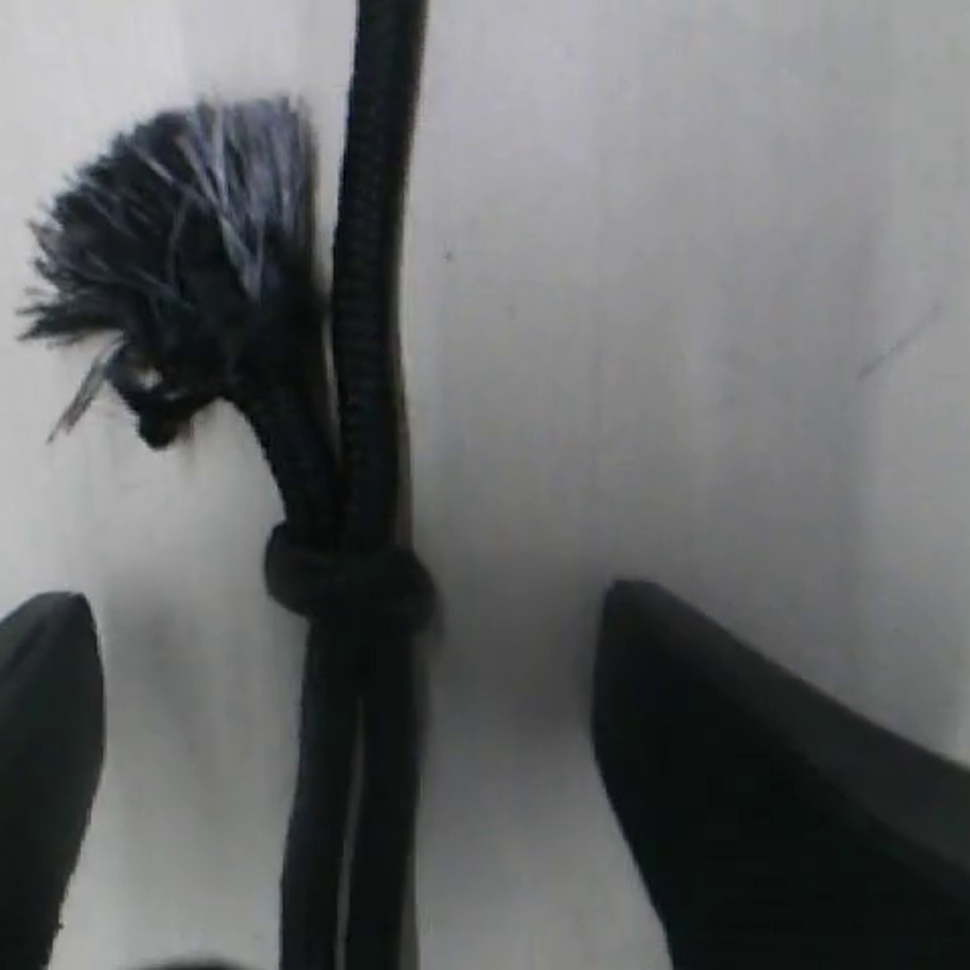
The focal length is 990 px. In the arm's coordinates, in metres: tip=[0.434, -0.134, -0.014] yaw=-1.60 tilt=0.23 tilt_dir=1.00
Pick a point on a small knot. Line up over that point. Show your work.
Small knot: pixel (346, 576)
Where the gripper would land: (370, 677)
Gap right in the image ≈ -0.003 m
Gap up in the image ≈ 0.015 m
Image right, in the arm's axes = (cos(yaw), sin(yaw)) = (cos(-1.60), sin(-1.60)) = (-0.029, -1.000)
Image up, in the arm's axes = (-sin(yaw), cos(yaw)) = (1.000, -0.029)
Move = gap right × image right + gap up × image up = -0.003 × (-0.029, -1.000) + 0.015 × (1.000, -0.029) = (0.015, 0.003) m
New position = tip + move = (0.434, -0.134) + (0.015, 0.003) = (0.449, -0.131) m
Length of the move = √(0.015² + 0.003²) = 0.015 m
Already lined up (within 0.02 m)? 0.015 < 0.02, so yes
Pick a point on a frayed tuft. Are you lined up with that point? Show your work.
Frayed tuft: pixel (178, 241)
Where the gripper would land: (370, 677)
Gap right in the image ≈ -0.023 m
Gap up in the image ≈ 0.054 m
Image right, in the arm's axes = (cos(yaw), sin(yaw)) = (cos(-1.60), sin(-1.60)) = (-0.029, -1.000)
Image up, in the arm's axes = (-sin(yaw), cos(yaw)) = (1.000, -0.029)
Move = gap right × image right + gap up × image up = -0.023 × (-0.029, -1.000) + 0.054 × (1.000, -0.029) = (0.055, 0.021) m
New position = tip + move = (0.434, -0.134) + (0.055, 0.021) = (0.489, -0.113) m
Length of the move = √(0.055² + 0.021²) = 0.059 m
Lined up (within 0.02 m)? 0.059 ≥ 0.02, so no
